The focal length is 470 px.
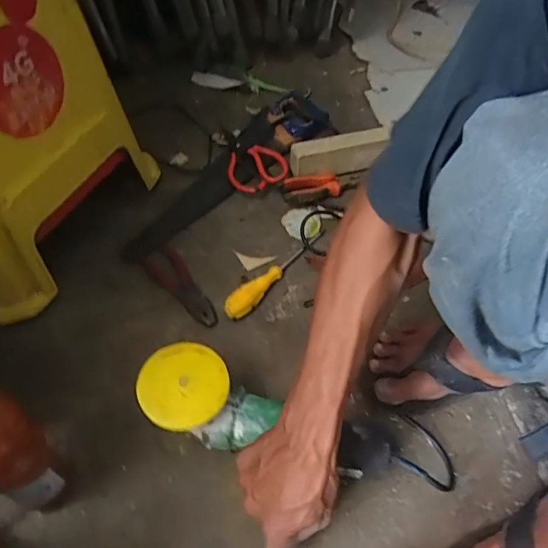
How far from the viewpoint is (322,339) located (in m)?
0.410

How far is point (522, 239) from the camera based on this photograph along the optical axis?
0.787 ft

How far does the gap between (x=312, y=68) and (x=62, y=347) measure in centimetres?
80.4

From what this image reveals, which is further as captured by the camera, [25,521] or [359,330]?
[25,521]

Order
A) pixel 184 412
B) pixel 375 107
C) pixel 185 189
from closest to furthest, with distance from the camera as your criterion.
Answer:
pixel 184 412 → pixel 185 189 → pixel 375 107

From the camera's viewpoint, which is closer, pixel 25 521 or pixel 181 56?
pixel 25 521

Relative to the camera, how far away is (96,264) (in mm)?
677

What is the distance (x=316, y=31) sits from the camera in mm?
1080

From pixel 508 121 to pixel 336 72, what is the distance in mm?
892

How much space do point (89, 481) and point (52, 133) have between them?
1.365 ft

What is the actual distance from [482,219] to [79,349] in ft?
1.715

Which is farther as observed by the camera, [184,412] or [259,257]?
[259,257]

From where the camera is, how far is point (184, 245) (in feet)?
2.347

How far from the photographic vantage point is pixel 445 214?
0.275 m

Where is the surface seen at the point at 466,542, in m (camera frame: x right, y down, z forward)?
(0.204, 0.286, 0.497)

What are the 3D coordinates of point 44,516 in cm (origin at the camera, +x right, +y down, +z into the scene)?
(-24.8, 26.2, 50.4)

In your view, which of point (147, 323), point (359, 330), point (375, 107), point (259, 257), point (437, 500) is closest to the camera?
point (359, 330)

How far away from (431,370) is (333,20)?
875mm

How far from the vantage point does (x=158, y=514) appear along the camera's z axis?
0.500m

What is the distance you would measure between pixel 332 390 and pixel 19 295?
448mm

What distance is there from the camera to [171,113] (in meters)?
0.918

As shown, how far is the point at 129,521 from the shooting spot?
501mm

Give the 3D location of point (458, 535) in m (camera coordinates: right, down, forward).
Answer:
(0.199, 0.281, 0.503)
